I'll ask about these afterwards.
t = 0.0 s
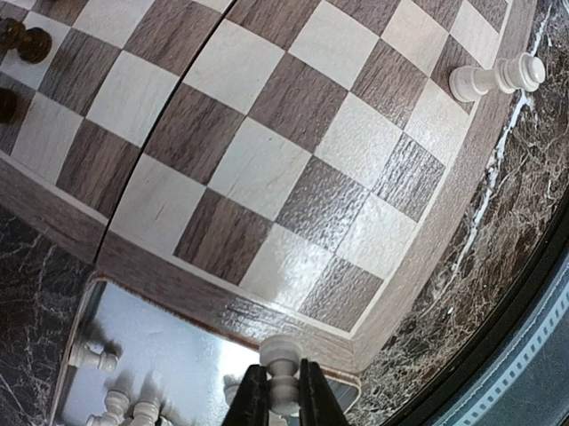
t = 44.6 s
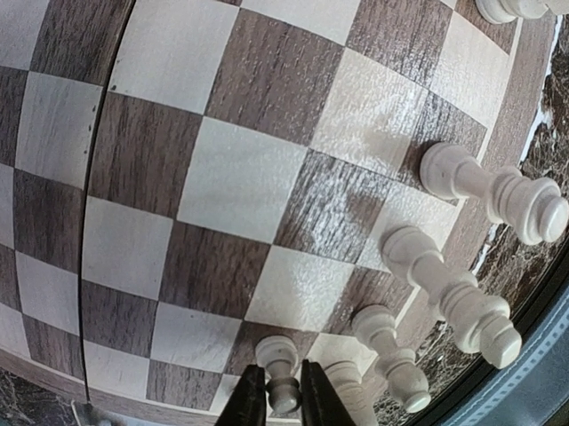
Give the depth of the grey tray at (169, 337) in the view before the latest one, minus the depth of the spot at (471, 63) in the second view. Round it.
7 cm
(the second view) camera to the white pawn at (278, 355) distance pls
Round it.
10 cm
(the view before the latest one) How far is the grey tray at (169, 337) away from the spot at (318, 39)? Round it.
16 cm
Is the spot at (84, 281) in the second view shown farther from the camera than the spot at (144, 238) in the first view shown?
no
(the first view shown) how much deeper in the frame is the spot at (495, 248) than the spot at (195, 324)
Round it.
3 cm
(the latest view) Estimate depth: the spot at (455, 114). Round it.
8 cm
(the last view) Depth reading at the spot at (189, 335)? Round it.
10 cm
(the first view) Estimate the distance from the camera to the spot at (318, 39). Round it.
11 cm
